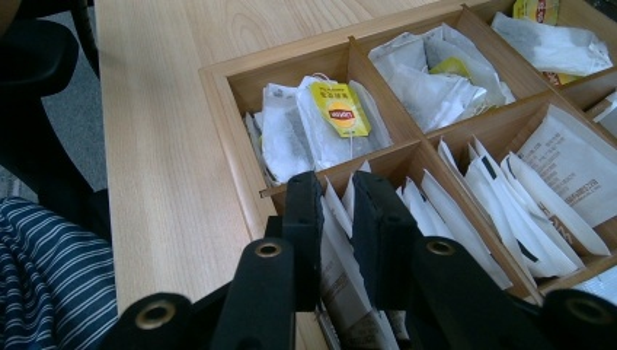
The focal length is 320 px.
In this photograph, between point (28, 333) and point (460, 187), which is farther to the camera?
point (28, 333)

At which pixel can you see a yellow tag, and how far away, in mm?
[338,110], 158 mm

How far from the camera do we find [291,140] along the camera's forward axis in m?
0.153

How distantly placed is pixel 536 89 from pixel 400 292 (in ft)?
0.429

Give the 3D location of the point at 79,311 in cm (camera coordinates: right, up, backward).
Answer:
(-14.2, -8.4, -19.4)

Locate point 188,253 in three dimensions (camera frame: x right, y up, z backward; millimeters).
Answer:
(-71, -46, -186)

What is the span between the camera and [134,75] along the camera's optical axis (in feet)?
0.861

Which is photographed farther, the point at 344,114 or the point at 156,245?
the point at 156,245

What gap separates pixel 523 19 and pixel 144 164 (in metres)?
0.256

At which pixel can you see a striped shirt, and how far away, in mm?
(51,279), 207 mm

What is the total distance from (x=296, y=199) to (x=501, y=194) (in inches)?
3.53

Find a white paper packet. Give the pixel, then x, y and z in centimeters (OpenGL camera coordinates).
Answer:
(335, 248), at (0.9, -2.3, -9.9)

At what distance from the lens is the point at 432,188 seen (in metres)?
0.127

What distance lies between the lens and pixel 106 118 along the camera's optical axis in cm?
24.0

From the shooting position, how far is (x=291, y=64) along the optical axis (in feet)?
0.529

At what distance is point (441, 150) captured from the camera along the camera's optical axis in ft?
0.439

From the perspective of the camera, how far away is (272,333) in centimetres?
4.8

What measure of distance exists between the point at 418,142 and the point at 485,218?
0.039 m

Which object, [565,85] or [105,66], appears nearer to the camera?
[565,85]

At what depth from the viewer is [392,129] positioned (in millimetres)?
151
